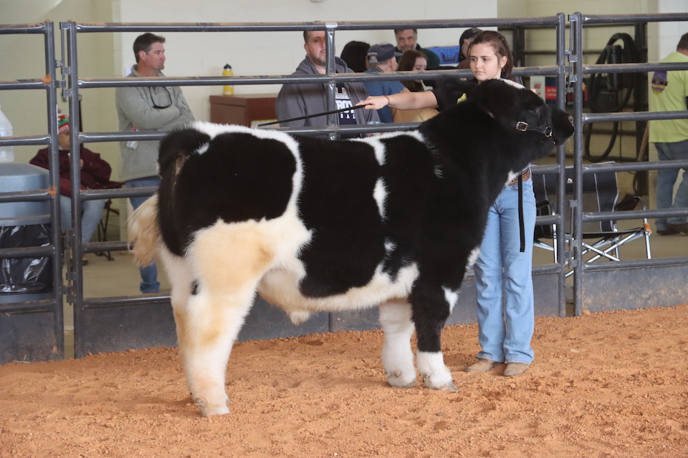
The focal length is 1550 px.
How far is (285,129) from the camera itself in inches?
378

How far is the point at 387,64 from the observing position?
42.7 ft

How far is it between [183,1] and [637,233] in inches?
312

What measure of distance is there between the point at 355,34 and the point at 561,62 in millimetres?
9994

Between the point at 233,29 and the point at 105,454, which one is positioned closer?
the point at 105,454

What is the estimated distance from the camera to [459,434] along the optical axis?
6.79 meters

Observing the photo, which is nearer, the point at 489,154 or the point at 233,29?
the point at 489,154

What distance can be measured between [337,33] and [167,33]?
291 cm

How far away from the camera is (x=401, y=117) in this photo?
12.5m

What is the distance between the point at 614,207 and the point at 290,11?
709 centimetres

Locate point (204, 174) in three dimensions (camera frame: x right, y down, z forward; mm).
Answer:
(-623, -242, 6914)

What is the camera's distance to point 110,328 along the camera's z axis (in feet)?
33.2

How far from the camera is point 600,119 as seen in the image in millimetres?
11289

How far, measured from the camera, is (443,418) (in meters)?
7.18

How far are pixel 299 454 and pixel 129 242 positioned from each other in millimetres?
1950

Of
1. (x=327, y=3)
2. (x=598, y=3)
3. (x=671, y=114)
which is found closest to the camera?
(x=671, y=114)

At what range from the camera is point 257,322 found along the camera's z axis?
1065 centimetres

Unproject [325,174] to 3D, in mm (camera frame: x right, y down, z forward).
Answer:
(-85, -252, 7211)

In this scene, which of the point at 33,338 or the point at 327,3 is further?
the point at 327,3

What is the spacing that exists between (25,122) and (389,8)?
16.6 feet

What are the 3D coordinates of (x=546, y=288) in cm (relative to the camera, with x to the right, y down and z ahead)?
(152, 45, 1160)

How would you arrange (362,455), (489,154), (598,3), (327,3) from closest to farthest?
(362,455), (489,154), (327,3), (598,3)

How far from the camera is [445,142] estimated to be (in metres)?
7.78
